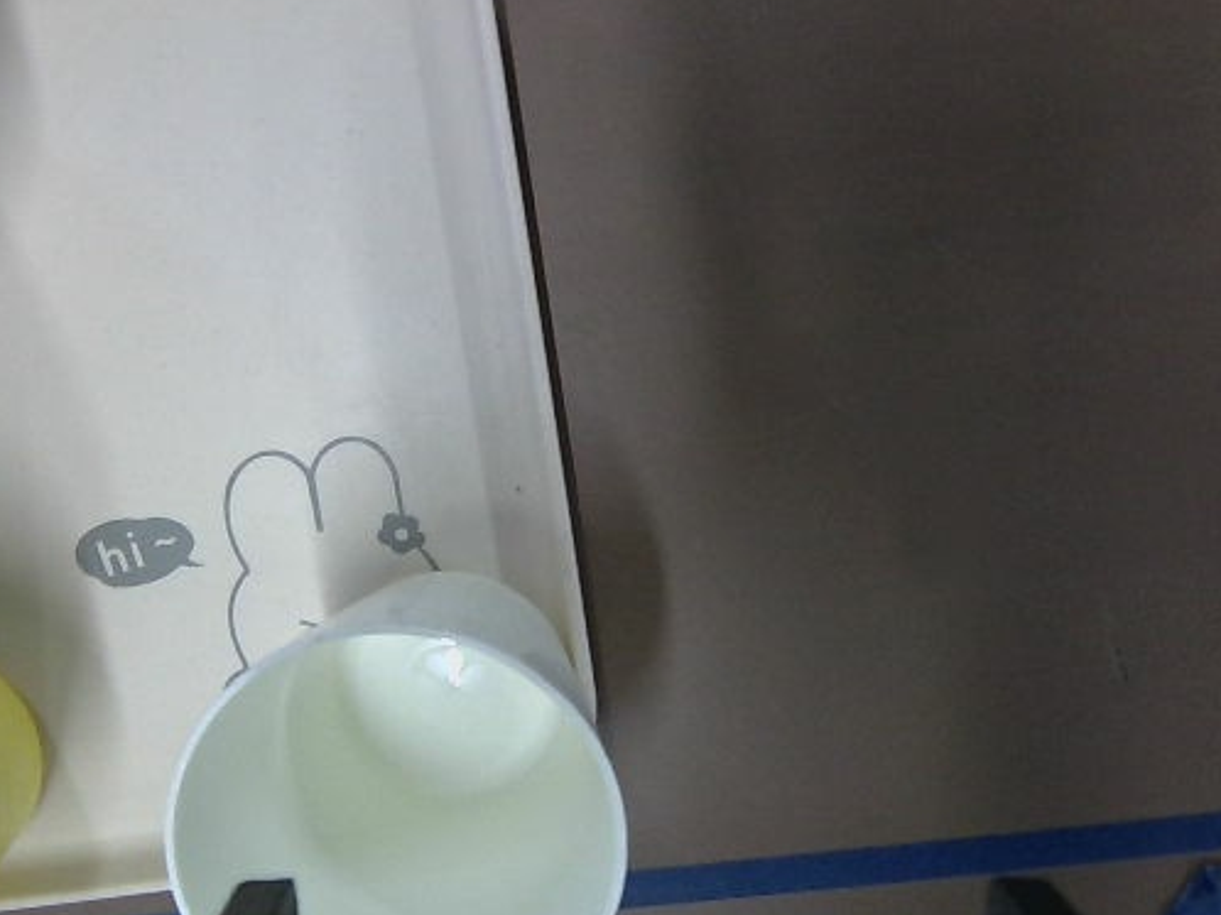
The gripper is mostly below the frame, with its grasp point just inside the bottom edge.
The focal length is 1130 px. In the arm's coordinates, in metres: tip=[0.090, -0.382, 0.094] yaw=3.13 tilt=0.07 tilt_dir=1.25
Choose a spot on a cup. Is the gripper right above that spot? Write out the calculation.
Cup: pixel (408, 766)
Going straight down, the gripper lands at: (628, 671)
Error right in the picture ~ -0.051 m
Error up in the picture ~ -0.022 m
Picture right, in the arm's axes = (cos(yaw), sin(yaw)) = (cos(3.13), sin(3.13)) = (-1.000, 0.012)
Picture up, in the arm's axes = (-sin(yaw), cos(yaw)) = (-0.012, -1.000)
Move = error right * picture right + error up * picture up = -0.051 * (-1.000, 0.012) + (-0.022) * (-0.012, -1.000) = (0.051, 0.021) m
Goal = tip + move = (0.090, -0.382) + (0.051, 0.021) = (0.141, -0.361) m
Length of the move = sqrt(0.051**2 + 0.021**2) = 0.055 m
Lined up (within 0.02 m)? 0.055 >= 0.02, so no
